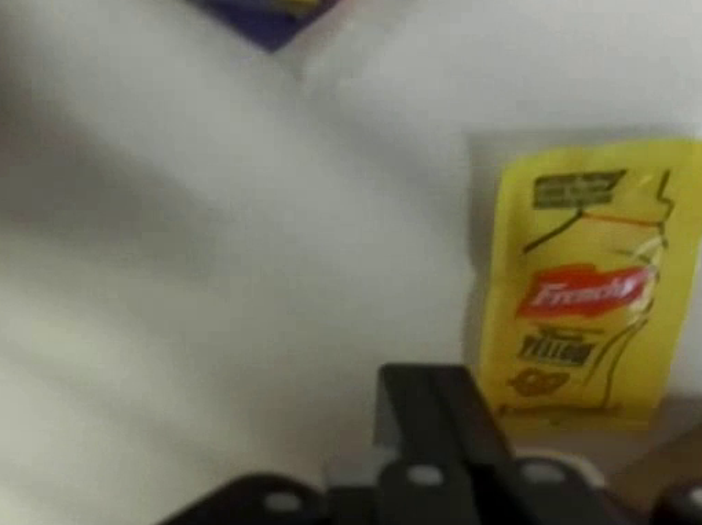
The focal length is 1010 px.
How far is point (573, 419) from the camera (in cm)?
22.8
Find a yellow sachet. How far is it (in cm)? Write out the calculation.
Location: (606, 205)
Edge pixels: (491, 273), (689, 296)
Apparent span = sqrt((689 - 491)^2 + (296 - 273)^2) = 199 px
Physical span ≈ 4.0 cm
Distance from the camera = focal length * physical span / apparent span = 1010 * 4.0 / 199 = 20.3 cm
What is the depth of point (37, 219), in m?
0.21
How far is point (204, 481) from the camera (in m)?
0.26
